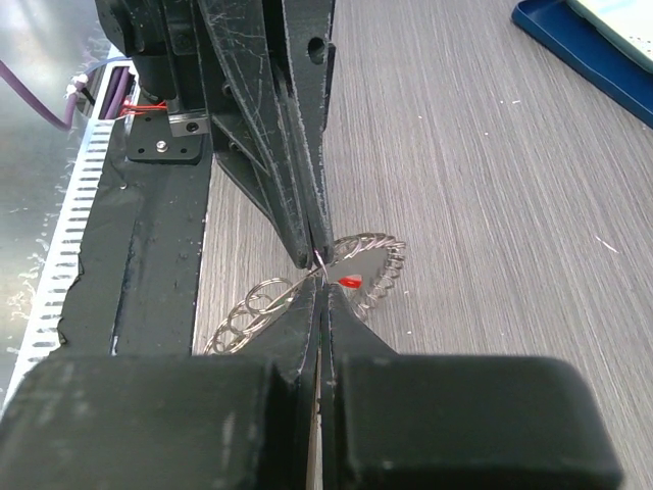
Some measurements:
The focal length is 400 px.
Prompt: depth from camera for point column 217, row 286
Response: about 33.0 cm

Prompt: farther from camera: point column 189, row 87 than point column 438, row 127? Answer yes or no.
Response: no

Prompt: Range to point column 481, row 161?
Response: about 40.6 cm

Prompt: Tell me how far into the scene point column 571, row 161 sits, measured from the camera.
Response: about 41.4 cm

